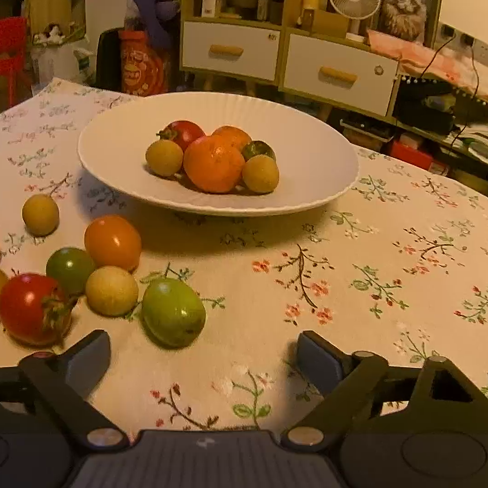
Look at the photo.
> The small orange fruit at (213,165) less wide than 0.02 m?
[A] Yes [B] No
B
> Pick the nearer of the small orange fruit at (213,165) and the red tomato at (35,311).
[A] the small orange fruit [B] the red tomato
B
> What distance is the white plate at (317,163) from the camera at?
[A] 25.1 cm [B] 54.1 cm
A
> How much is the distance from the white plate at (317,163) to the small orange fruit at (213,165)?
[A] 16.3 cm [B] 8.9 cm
B
